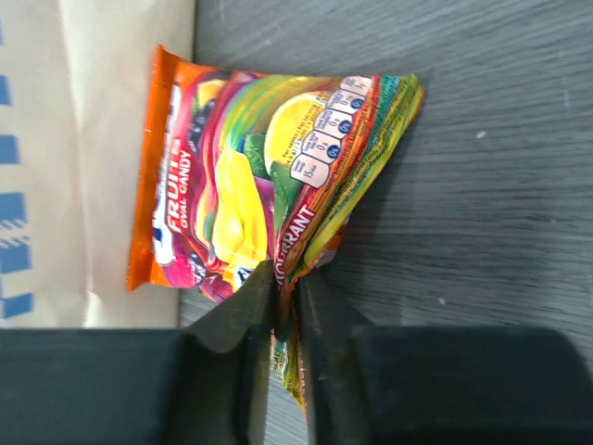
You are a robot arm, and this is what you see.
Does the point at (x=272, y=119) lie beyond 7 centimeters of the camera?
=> Yes.
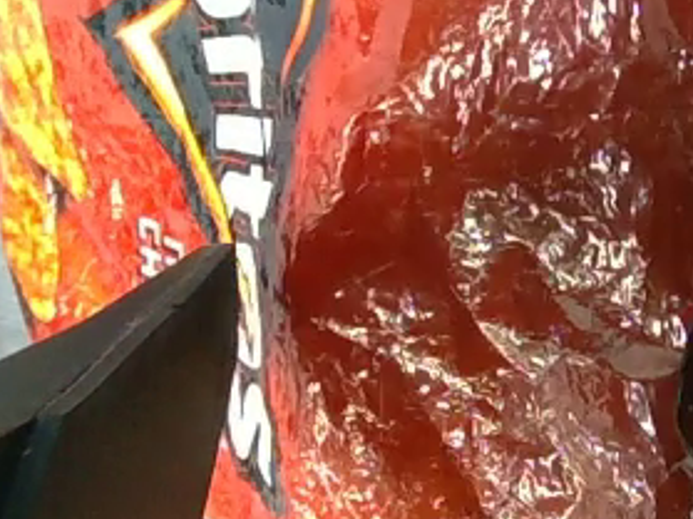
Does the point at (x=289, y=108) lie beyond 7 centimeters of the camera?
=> Yes.
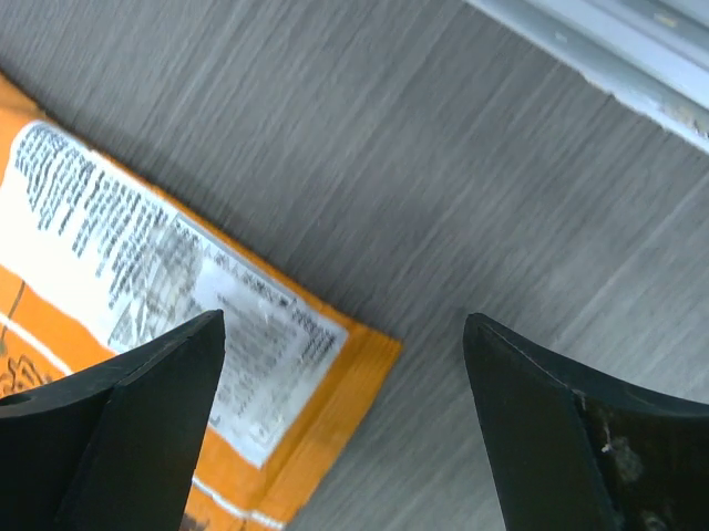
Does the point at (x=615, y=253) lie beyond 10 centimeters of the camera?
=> Yes.
